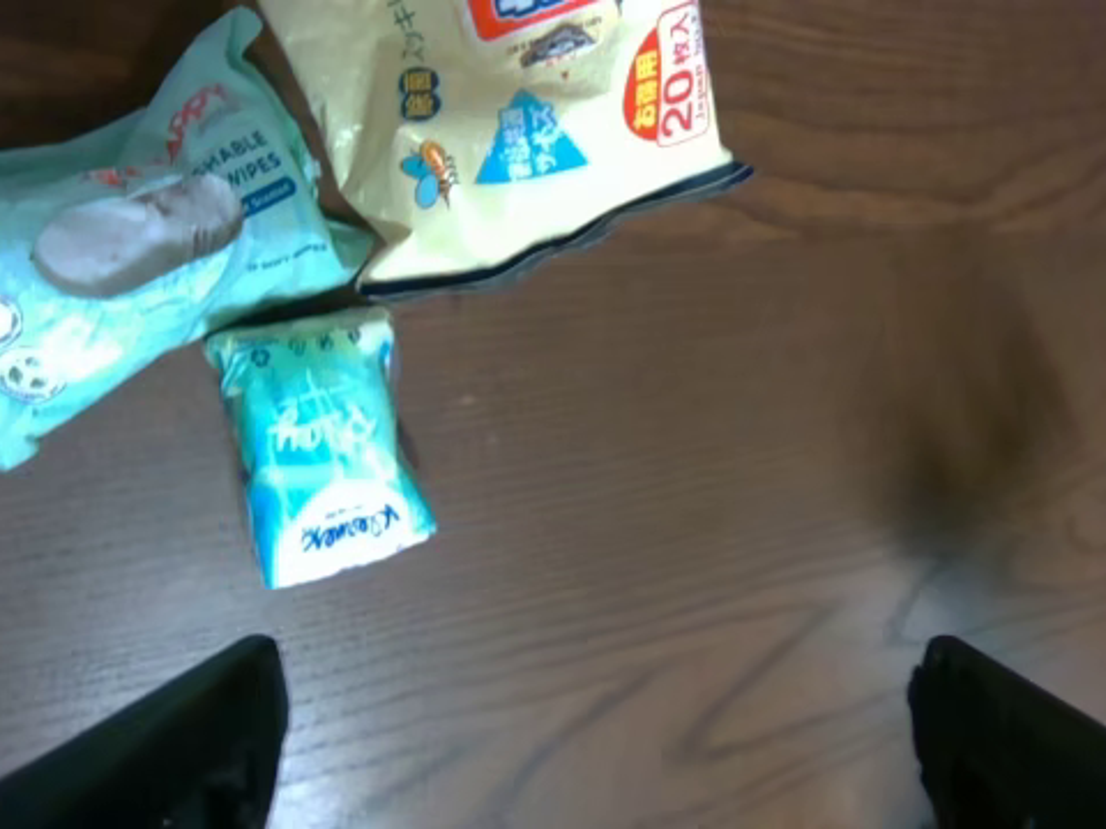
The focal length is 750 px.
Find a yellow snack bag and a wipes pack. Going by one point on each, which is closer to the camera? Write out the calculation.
Yellow snack bag: pixel (512, 113), depth ≈ 20.0 cm
Wipes pack: pixel (51, 261), depth ≈ 16.7 cm
Depths: 16.7 < 20.0
Answer: wipes pack
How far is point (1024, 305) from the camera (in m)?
0.427
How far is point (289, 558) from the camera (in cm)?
20.9
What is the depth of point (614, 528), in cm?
30.1
